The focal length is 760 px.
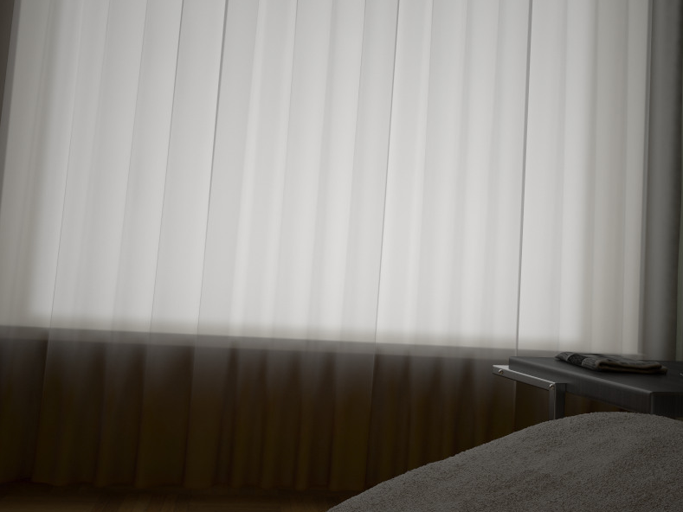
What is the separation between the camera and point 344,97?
2.41 meters

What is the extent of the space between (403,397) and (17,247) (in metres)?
1.24

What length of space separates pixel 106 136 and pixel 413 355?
115 centimetres

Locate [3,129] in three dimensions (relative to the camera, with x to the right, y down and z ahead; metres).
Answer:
(-1.00, -0.37, 2.27)

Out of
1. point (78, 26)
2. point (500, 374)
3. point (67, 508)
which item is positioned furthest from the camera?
point (78, 26)

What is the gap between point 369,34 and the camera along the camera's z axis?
238 cm

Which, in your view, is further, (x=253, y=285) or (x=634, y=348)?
(x=634, y=348)

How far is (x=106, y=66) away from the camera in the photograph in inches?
89.6

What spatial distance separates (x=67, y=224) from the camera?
89.5 inches

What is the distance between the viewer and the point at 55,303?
227 cm

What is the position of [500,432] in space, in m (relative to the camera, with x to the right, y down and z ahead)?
(0.50, 0.56, 2.43)

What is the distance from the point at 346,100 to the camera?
241 cm

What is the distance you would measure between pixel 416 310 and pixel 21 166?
1.26 metres

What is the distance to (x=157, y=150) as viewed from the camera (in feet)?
7.65

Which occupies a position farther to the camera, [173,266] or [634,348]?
[634,348]

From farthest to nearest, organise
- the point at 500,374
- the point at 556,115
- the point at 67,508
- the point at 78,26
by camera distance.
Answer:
the point at 556,115
the point at 78,26
the point at 67,508
the point at 500,374

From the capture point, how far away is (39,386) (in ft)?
7.57

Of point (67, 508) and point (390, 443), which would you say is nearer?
point (67, 508)

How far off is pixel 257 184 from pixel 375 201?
1.21 feet

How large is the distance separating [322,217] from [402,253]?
0.92 ft

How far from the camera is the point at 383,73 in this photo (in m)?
2.40

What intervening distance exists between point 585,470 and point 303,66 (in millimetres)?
1740

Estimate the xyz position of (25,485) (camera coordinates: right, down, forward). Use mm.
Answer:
(-946, 686, 2368)
